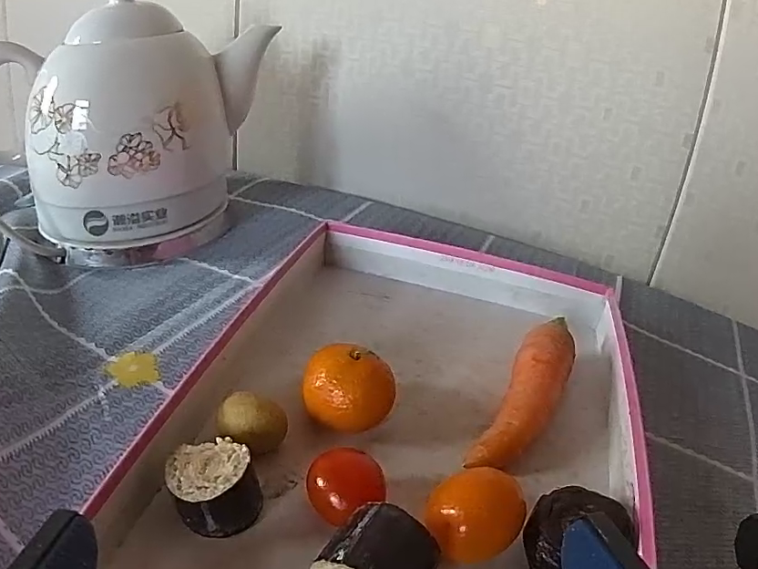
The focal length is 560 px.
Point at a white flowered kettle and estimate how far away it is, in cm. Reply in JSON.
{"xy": [128, 143], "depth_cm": 31.0}
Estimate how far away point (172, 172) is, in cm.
33.5
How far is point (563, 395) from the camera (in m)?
0.272
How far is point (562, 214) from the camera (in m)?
0.402
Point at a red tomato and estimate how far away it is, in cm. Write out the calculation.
Position in the image: (344, 485)
Edges: (310, 502), (377, 462)
Size in the image = √((377 − 310)² + (502 − 462)²) = 78 px
Actual size ≈ 2.9 cm
Distance = focal length × actual size ÷ size in the image = 560 × 2.9 ÷ 78 = 20.8 cm
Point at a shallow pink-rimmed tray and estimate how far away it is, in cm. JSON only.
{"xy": [625, 371], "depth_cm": 24.5}
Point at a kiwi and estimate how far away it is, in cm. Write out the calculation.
Position in the image: (251, 421)
Edges: (219, 404), (285, 439)
Size in the image = √((285 − 219)² + (439 − 404)²) = 75 px
Actual size ≈ 3.0 cm
Distance = focal length × actual size ÷ size in the image = 560 × 3.0 ÷ 75 = 22.4 cm
